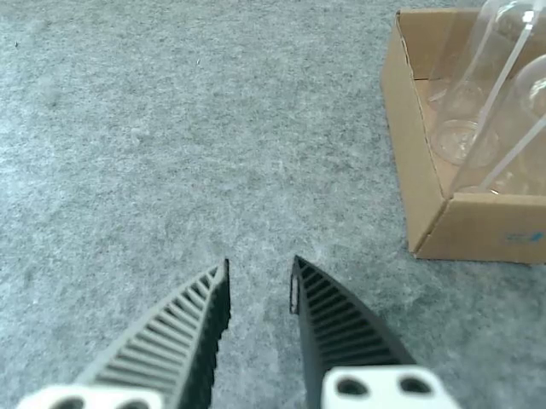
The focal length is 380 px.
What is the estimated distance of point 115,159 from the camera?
242 mm

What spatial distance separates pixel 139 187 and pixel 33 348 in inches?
3.87

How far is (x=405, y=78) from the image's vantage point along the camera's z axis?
232 mm

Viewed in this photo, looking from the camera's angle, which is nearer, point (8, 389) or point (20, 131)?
point (8, 389)

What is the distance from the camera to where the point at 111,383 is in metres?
0.079

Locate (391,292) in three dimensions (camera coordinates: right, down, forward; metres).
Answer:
(0.059, 0.042, 0.192)

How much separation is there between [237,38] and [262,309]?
219mm

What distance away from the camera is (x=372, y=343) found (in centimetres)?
10.1

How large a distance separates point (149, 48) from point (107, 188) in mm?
126

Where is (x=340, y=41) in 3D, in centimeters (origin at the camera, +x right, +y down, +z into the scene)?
(5.4, -13.1, 30.4)

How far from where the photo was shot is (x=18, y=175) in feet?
0.782

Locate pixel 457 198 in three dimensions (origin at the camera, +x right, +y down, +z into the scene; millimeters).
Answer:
(81, -4, 168)

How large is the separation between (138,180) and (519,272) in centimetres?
21.5

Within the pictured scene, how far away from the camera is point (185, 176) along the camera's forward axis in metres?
0.229

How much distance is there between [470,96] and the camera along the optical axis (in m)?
0.243

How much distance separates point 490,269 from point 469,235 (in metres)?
0.028

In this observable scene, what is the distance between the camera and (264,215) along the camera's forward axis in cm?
21.5

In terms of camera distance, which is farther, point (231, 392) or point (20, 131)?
point (20, 131)

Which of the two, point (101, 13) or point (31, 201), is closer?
point (31, 201)

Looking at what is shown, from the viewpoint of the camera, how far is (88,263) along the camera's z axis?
0.677ft

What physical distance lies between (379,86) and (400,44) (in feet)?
0.122
